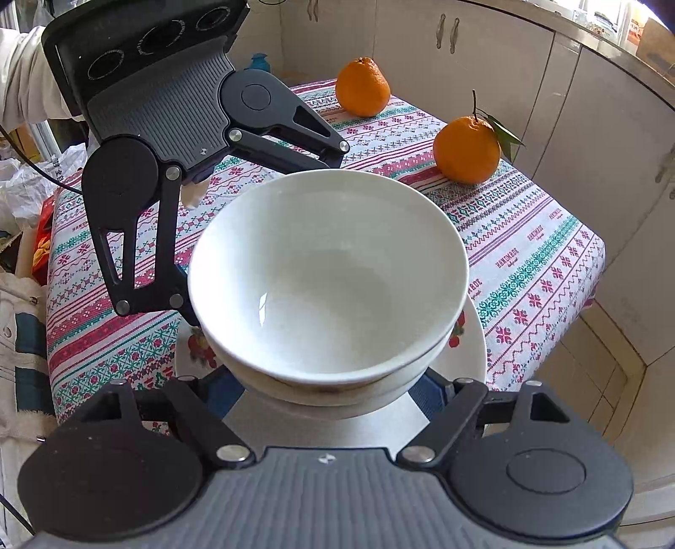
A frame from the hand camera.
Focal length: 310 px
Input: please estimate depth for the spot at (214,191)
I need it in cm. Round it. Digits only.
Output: 32
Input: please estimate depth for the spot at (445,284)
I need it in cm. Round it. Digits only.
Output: 11
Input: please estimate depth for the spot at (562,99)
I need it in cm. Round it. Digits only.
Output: 58
